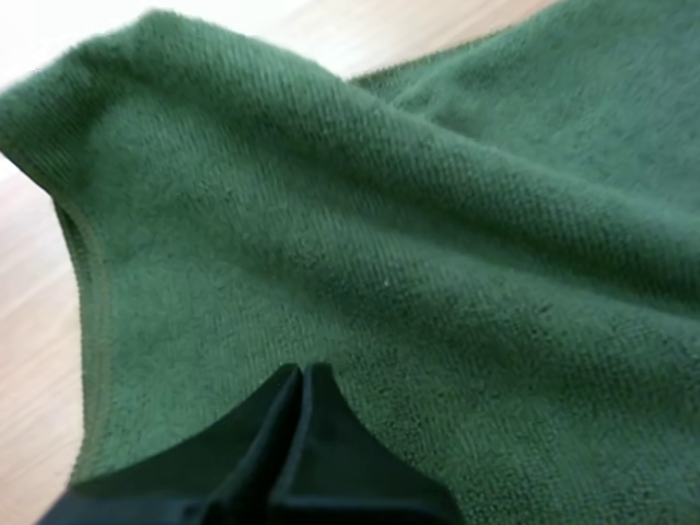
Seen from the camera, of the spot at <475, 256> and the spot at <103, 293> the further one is the spot at <103, 293>.
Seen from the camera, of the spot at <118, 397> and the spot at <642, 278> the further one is the spot at <118, 397>.
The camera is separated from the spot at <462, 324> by 12.6 centimetres.
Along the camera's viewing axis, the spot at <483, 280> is 12.6 centimetres out.
